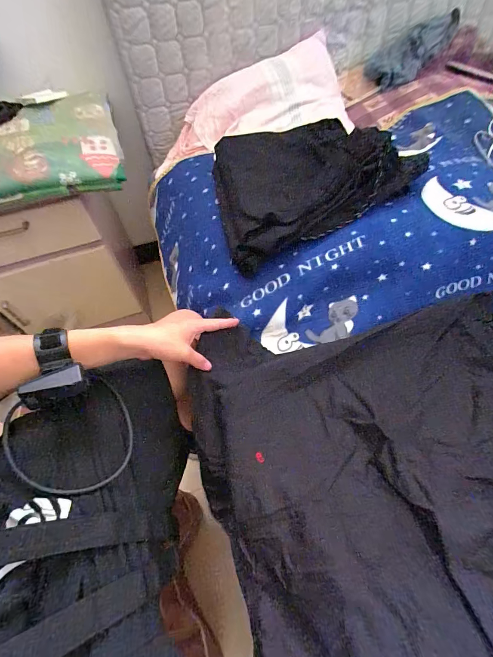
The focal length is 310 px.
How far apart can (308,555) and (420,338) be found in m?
0.384

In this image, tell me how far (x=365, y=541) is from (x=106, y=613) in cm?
29.6

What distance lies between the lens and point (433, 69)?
1.016 m

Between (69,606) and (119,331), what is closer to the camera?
(69,606)

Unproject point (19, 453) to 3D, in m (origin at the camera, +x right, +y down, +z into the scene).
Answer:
(-0.271, 0.150, 0.375)

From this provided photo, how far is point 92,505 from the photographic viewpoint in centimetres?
35.6

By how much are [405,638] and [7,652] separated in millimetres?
382

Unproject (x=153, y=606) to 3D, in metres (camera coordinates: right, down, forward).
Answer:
(-0.101, 0.301, 0.340)

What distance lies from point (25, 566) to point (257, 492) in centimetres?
26.3

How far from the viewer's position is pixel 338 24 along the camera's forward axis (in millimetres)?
998

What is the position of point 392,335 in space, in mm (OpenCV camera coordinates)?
(252, 12, 543)

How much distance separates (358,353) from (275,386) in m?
0.150

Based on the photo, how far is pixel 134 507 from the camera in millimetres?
392

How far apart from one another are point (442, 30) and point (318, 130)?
2.521 ft

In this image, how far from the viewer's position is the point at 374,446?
0.450m

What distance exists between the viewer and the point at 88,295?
1.101 metres

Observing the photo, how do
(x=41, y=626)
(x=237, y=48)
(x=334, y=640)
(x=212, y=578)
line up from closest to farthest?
(x=41, y=626)
(x=334, y=640)
(x=212, y=578)
(x=237, y=48)

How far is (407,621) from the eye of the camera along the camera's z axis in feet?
1.136

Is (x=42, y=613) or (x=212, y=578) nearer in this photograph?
(x=42, y=613)

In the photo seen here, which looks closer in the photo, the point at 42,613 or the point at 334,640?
the point at 42,613

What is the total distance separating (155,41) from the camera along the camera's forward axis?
2.902 feet

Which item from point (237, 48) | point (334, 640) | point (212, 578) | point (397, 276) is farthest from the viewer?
point (237, 48)

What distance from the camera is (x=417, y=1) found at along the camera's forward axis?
1002mm
